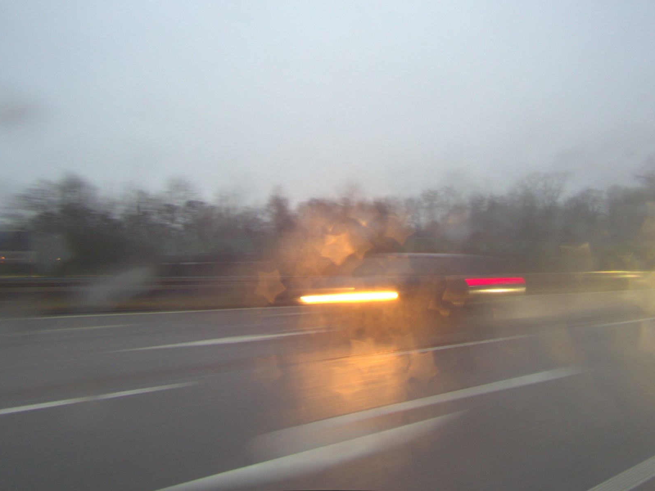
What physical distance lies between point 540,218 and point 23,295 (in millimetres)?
41004

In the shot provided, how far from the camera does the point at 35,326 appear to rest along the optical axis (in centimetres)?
884

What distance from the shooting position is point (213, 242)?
40.8 meters

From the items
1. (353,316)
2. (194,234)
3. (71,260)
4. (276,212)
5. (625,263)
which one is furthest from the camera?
(276,212)

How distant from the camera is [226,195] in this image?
136 ft

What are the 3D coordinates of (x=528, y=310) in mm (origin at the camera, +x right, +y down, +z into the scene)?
(4719, 1475, 9406)

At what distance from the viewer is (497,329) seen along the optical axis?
748 centimetres

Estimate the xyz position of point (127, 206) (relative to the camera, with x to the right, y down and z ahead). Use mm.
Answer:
(-19321, -3659, 39249)

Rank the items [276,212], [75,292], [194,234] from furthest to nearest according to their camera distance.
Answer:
[276,212] > [194,234] > [75,292]

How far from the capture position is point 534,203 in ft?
121

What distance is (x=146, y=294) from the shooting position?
995 centimetres

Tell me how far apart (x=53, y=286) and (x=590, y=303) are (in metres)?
13.7

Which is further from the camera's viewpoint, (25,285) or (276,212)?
(276,212)

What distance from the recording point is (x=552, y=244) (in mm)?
16590

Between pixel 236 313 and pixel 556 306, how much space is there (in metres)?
7.94

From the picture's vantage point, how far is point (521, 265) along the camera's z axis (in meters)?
15.6

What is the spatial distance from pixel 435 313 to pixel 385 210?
33.2 meters

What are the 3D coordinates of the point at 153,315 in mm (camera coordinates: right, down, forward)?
(-3873, 1498, 9013)

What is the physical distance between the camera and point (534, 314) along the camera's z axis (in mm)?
9199

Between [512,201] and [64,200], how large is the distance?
4262cm

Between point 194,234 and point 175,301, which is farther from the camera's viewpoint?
point 194,234

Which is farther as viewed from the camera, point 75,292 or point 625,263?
point 625,263

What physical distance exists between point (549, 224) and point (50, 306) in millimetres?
36088
